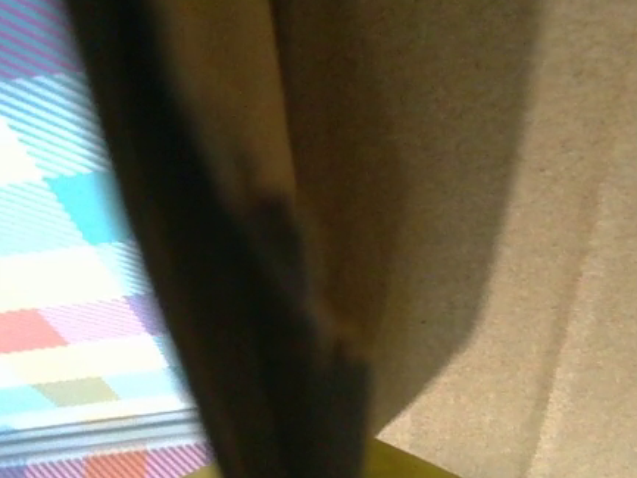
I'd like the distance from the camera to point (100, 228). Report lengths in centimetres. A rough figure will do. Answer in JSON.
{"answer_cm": 47}
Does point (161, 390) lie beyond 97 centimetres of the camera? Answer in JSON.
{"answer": false}
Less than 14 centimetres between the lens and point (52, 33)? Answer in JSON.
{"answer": false}
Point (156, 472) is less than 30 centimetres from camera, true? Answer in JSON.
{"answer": false}
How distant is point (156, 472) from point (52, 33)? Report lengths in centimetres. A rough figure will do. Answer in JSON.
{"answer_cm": 66}
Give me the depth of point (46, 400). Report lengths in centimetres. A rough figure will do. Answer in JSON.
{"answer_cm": 74}
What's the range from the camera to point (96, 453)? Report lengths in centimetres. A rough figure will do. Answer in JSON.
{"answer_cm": 82}
